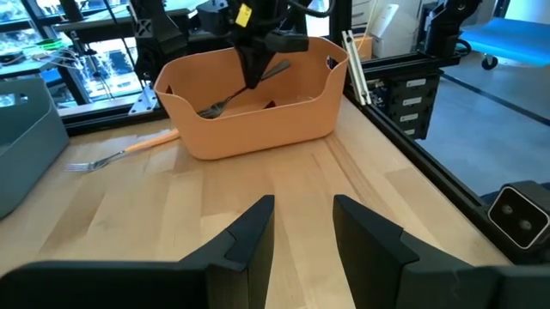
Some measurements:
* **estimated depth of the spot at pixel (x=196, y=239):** 12.0 inches
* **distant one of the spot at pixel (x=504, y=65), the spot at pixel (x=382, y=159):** the spot at pixel (x=504, y=65)
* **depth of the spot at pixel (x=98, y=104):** 24.7 inches
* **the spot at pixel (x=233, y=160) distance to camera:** 16.5 inches
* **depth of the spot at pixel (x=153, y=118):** 22.2 inches
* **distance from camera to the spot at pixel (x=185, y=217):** 13.2 inches
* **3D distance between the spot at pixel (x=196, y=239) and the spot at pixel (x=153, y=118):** 13.8 inches
